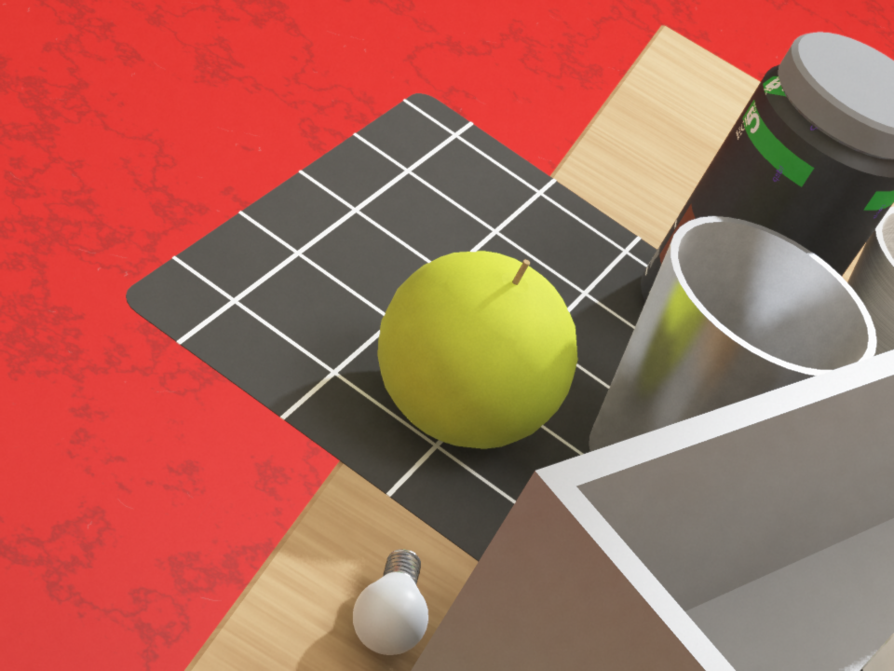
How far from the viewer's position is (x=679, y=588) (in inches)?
26.14

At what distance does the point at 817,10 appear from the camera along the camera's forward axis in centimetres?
296.9

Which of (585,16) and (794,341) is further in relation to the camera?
(585,16)

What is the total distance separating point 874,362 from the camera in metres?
0.640

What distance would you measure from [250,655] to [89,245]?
1.296m

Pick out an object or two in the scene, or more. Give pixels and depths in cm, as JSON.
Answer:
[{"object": "cup", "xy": [751, 303], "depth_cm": 74.0}]

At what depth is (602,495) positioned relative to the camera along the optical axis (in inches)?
21.55

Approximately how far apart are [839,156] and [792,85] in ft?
0.112

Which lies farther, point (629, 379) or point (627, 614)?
point (629, 379)

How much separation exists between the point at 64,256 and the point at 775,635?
123.5 cm

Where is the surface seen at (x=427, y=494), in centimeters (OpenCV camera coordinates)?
(-0.7, 5.8, 68.4)

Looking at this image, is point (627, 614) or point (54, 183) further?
point (54, 183)

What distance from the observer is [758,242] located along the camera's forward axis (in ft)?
2.386

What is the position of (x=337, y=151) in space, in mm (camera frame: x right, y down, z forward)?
(-48, -80, 824)

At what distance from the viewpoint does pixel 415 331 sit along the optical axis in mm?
673

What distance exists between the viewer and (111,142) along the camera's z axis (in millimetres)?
1982

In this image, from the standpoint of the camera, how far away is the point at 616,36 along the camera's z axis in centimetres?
262.5
